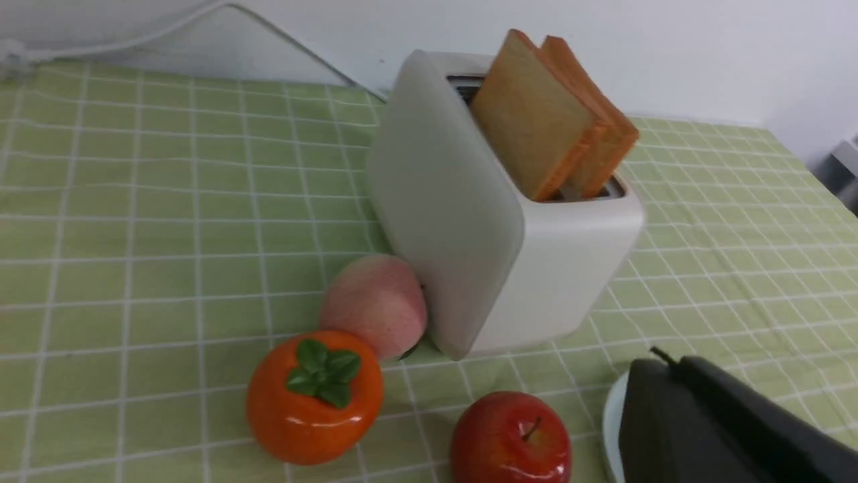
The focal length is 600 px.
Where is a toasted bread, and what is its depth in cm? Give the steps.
Position in the image: (537, 144)
Endpoints: (495, 153), (566, 77)
Size in pixels = sqrt((566 - 495)^2 + (153 - 77)^2) = 104 px
Physical size ≈ 6.9 cm
Distance = focal length * physical size / size in pixels = 600 * 6.9 / 104 = 39.8 cm
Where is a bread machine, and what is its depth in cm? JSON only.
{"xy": [509, 267], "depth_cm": 38.3}
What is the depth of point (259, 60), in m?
0.681
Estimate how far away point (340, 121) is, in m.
0.677
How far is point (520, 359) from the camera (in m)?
0.509
